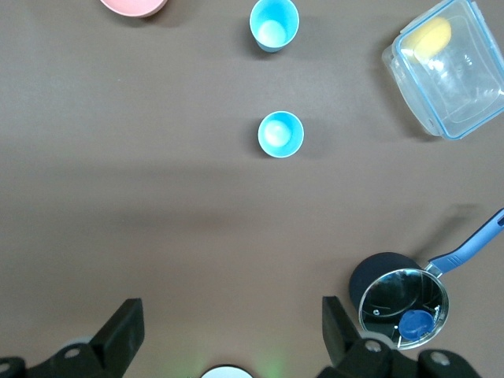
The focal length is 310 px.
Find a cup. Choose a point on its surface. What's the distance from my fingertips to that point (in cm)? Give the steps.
Where the fingertips would meet: at (233, 301), depth ≈ 16.4 cm
Cup: at (273, 17), depth ≈ 52.7 cm
Ahead = object depth − fingertip depth = 52.7 − 16.4 = 36.3 cm
Right of the fingertips ≈ 4.5 cm
Down from the fingertips ≈ -36.0 cm
Distance = √(ahead² + right² + down²) = √(36.3² + 4.5² + (-36.0)²) = 51.3 cm
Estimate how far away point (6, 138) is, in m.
0.591
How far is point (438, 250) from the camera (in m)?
0.633
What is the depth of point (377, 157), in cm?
59.1
